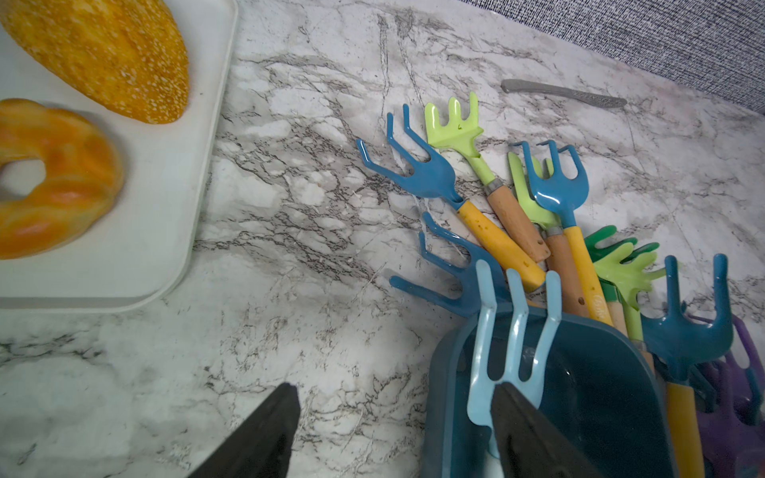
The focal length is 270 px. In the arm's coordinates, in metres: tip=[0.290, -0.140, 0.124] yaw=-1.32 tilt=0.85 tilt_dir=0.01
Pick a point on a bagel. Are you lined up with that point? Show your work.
Bagel: at (78, 155)
Going straight down, the gripper lands at: (349, 369)
Error right in the picture ≈ -0.189 m
Error up in the picture ≈ 0.129 m
Picture right, in the arm's axes = (cos(yaw), sin(yaw)) = (cos(-1.32), sin(-1.32)) = (0.248, -0.969)
Picture up, in the arm's axes = (-sin(yaw), cos(yaw)) = (0.969, 0.248)
Move = error right · picture right + error up · picture up = -0.189 · (0.248, -0.969) + 0.129 · (0.969, 0.248) = (0.078, 0.215) m
Goal = tip + move = (0.290, -0.140) + (0.078, 0.215) = (0.368, 0.075) m
Length of the move = √(0.078² + 0.215²) = 0.229 m
Lined up (within 0.02 m)? 0.229 ≥ 0.02, so no
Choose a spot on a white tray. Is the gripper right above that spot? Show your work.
White tray: at (123, 264)
Going straight down, the gripper lands at: (349, 369)
Error right in the picture ≈ -0.160 m
Error up in the picture ≈ 0.067 m
Picture right, in the arm's axes = (cos(yaw), sin(yaw)) = (cos(-1.32), sin(-1.32)) = (0.248, -0.969)
Picture up, in the arm's axes = (-sin(yaw), cos(yaw)) = (0.969, 0.248)
Move = error right · picture right + error up · picture up = -0.160 · (0.248, -0.969) + 0.067 · (0.969, 0.248) = (0.025, 0.172) m
Goal = tip + move = (0.290, -0.140) + (0.025, 0.172) = (0.315, 0.032) m
Length of the move = √(0.025² + 0.172²) = 0.174 m
Lined up (within 0.02 m)? 0.174 ≥ 0.02, so no
